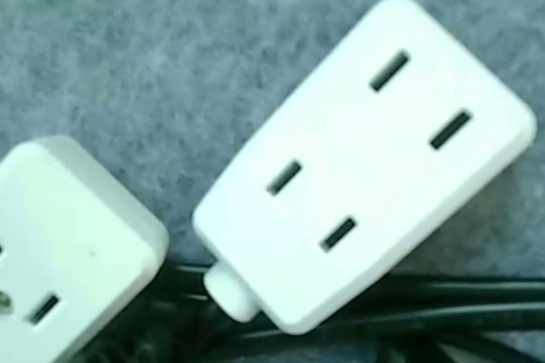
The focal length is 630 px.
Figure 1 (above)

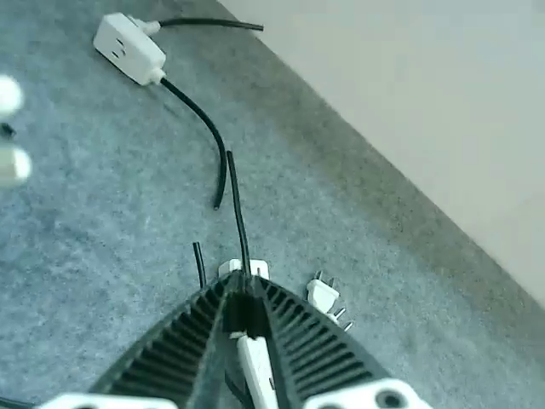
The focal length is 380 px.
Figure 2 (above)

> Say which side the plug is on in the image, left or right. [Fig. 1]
Right.
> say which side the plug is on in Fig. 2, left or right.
Left.
